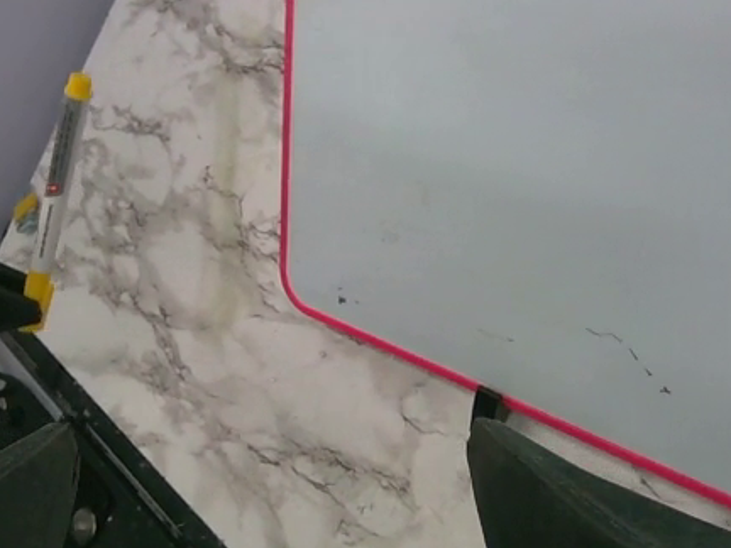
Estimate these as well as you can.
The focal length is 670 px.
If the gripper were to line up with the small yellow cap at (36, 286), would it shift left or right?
Left
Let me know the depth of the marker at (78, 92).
Roughly 28.2 cm
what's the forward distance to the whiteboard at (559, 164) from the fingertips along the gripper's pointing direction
Roughly 15.7 cm
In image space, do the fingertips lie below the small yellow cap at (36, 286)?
Yes
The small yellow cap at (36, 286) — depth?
Roughly 32.7 cm
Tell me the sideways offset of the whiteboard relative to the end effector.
Right: 11.8 cm
